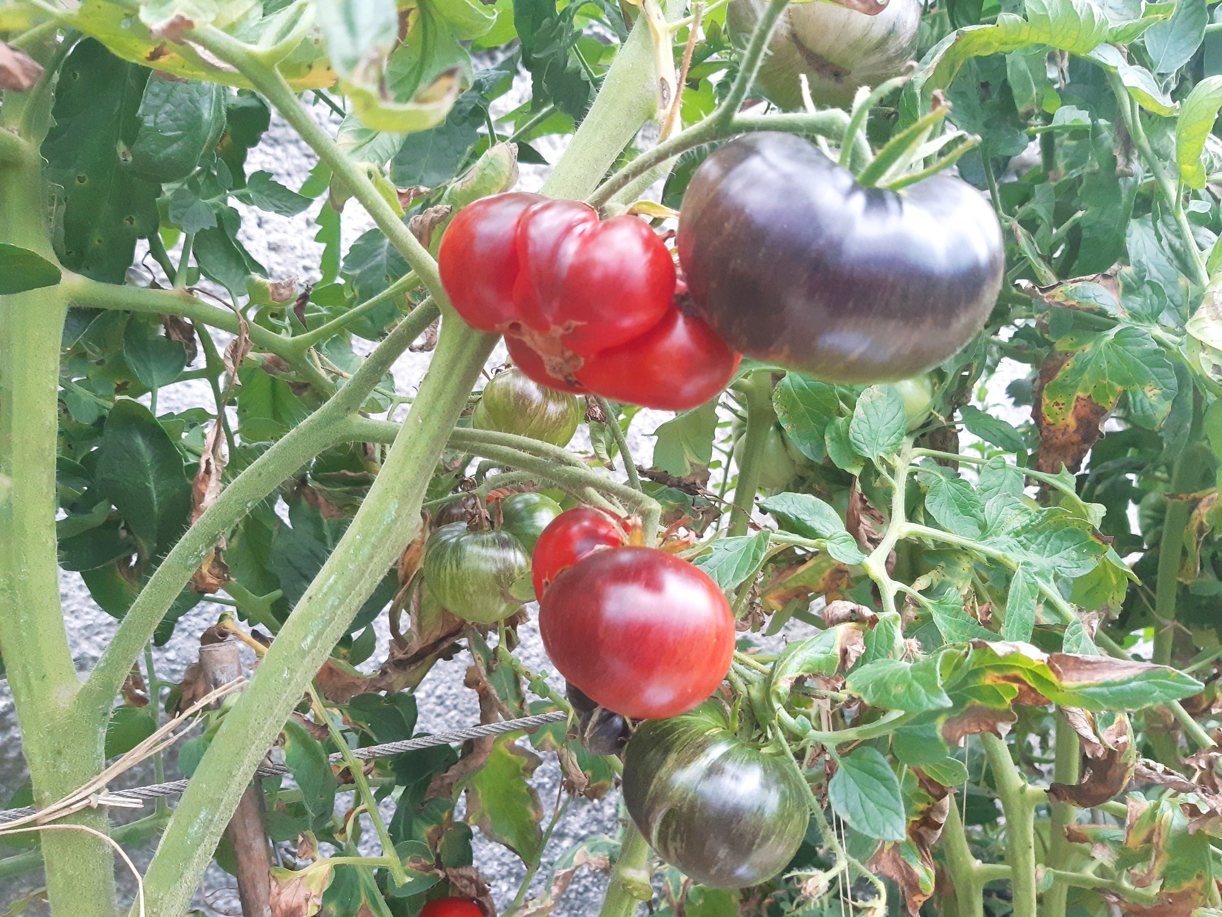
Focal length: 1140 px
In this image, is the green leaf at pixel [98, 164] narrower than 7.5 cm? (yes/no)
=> Yes
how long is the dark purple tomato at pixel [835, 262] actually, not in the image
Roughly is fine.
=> 8 cm
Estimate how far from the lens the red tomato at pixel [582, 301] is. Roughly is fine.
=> 29 cm
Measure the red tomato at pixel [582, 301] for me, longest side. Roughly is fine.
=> 8 cm
